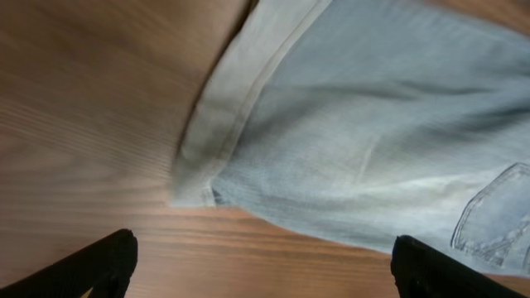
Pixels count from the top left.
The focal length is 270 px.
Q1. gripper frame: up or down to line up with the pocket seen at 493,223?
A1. Move the gripper down.

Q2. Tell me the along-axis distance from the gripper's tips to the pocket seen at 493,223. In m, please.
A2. About 0.187 meters, forward only.

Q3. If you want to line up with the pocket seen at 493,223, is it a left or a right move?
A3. Looks like right.

